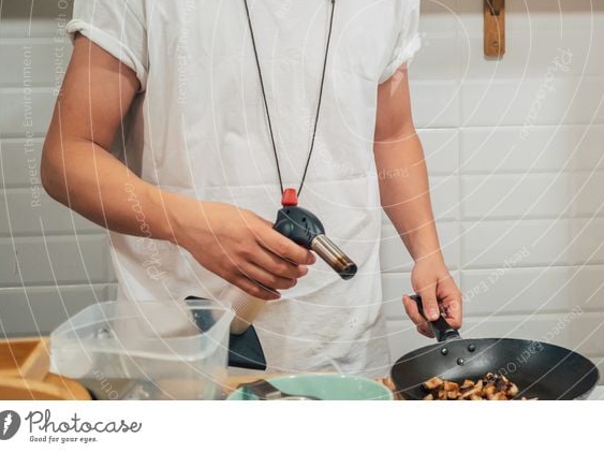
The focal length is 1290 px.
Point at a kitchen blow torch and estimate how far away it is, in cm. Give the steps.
Location: (252, 306)
Endpoints: (231, 364), (317, 216)
Apparent size = √((317 − 231)² + (364 − 216)²) = 171 px
Real size ≈ 20.9 cm
Depth = focal length × real size / apparent size = 1290 × 20.9 / 171 = 157.7 cm
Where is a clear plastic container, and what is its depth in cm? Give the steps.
Location: (146, 349)
Endpoints: (49, 349), (227, 349)
Apparent size = 227 − 49 = 178 px
Real size ≈ 20.0 cm
Depth = focal length × real size / apparent size = 1290 × 20.0 / 178 = 144.9 cm
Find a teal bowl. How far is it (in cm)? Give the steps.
Location: (327, 386)
Endpoints: (235, 391), (392, 393)
Apparent size = √((392 − 235)² + (393 − 391)²) = 157 px
Real size ≈ 17.7 cm
Depth = focal length × real size / apparent size = 1290 × 17.7 / 157 = 145.4 cm
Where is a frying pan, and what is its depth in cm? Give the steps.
Location: (494, 357)
Endpoints: (395, 362), (597, 373)
Apparent size = √((597 − 395)² + (373 − 362)²) = 202 px
Real size ≈ 25.1 cm
Depth = focal length × real size / apparent size = 1290 × 25.1 / 202 = 160.3 cm
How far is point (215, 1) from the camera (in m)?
1.578
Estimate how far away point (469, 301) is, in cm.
172.4
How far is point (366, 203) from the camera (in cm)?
164.2
